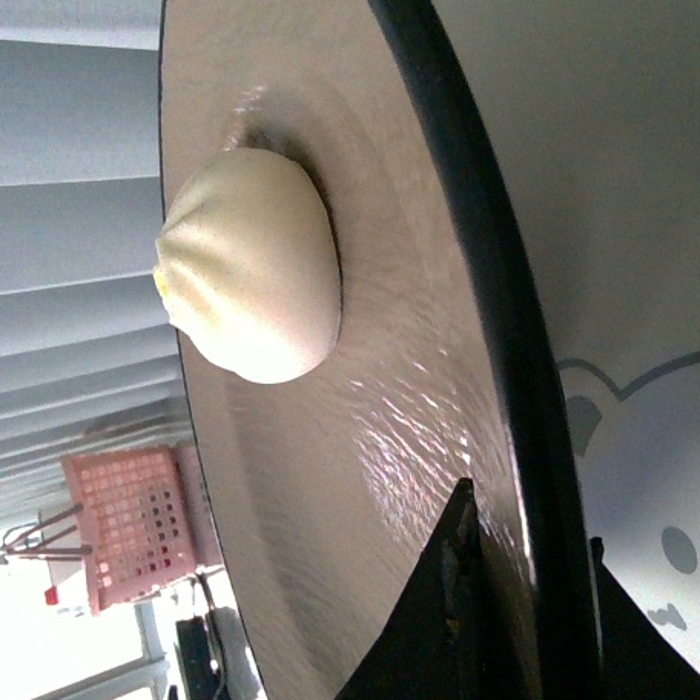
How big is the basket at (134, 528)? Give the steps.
True size ≈ 25.0 cm
Opposite edges: (117, 451), (145, 596)
Size in the image = sqrt((145 - 117)^2 + (596 - 451)^2) = 148 px
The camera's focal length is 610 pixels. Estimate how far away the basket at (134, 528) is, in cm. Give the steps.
Distance from the camera = focal length * true size / size in the image = 610 * 25.0 / 148 = 103.0 cm
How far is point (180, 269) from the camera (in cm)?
13.3
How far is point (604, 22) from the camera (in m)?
0.129
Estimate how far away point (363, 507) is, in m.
0.153
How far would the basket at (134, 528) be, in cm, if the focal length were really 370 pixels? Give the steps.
Distance from the camera = focal length * true size / size in the image = 370 * 25.0 / 148 = 62.5 cm
